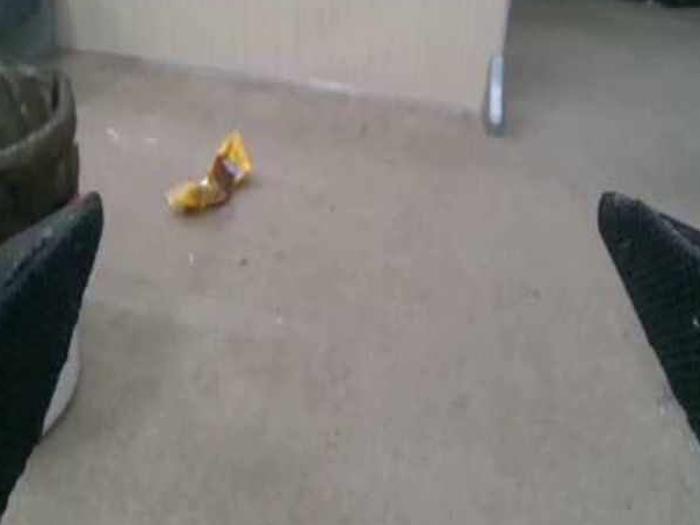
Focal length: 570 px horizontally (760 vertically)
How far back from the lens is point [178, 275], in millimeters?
811 mm

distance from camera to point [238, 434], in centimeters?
60.1 cm

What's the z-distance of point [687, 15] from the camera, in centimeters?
271.1 cm

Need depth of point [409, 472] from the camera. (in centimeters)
58.9 cm

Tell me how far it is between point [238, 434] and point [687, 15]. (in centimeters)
288.4 cm

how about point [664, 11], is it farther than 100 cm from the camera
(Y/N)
Y

